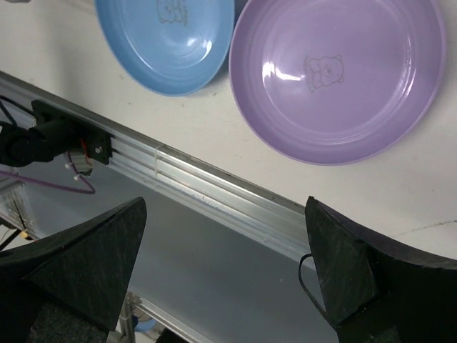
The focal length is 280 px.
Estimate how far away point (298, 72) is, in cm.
30.5
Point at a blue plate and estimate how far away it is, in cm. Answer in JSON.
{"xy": [170, 43], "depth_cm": 35.9}
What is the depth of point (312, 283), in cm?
44.4
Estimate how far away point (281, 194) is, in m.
0.39
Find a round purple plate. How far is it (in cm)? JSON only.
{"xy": [333, 78], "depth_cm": 29.1}
